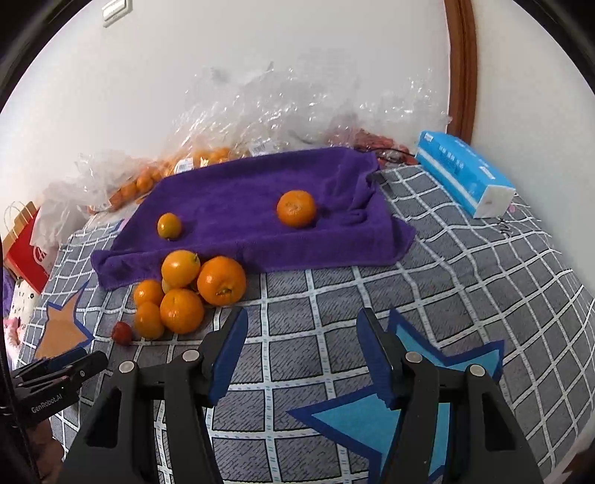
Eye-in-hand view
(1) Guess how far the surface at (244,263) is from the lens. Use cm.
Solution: 20.6
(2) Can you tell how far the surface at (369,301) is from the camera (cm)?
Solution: 17.8
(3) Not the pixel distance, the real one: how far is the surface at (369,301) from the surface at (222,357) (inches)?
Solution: 5.2
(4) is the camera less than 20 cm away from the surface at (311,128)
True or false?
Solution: False.
